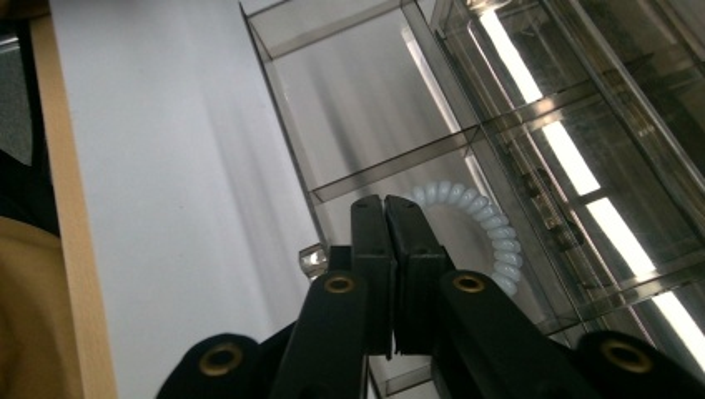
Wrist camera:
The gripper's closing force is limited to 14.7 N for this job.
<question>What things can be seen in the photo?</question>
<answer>black gripper, clear plastic organizer, pale coiled ring, white surface</answer>
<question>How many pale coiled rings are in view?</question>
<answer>There is one pale coiled ring.</answer>
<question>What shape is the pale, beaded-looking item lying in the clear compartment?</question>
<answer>a curved ring</answer>
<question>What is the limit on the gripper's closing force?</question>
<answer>The closing force is limited to 14.7 N.</answer>
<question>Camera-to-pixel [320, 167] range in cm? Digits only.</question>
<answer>21.6</answer>
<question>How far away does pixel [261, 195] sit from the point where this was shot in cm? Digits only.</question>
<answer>21.2</answer>
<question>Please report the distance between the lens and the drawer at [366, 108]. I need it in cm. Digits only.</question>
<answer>22.6</answer>
